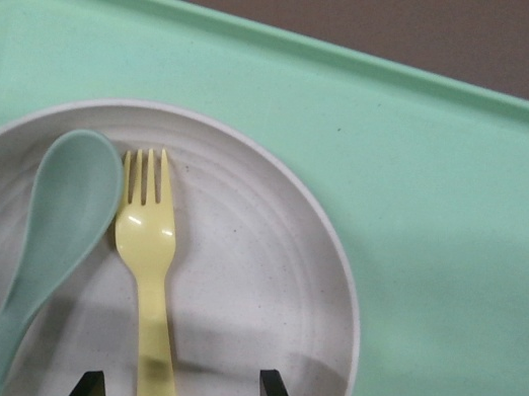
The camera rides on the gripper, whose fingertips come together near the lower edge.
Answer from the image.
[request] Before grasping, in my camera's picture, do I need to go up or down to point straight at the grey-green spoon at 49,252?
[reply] up
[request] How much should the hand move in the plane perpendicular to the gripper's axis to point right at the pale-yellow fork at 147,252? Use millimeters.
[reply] left by 16 / up by 55
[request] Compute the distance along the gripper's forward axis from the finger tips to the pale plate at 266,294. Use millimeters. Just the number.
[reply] 27
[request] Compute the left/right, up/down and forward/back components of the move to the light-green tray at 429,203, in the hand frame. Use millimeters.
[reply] right by 113 / up by 77 / forward by 25
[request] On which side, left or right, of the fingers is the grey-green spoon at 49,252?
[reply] left
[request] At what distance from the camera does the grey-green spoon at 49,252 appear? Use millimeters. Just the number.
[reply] 172
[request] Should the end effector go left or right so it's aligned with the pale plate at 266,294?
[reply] right
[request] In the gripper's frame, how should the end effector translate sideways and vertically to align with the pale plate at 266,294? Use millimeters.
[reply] right by 39 / up by 33
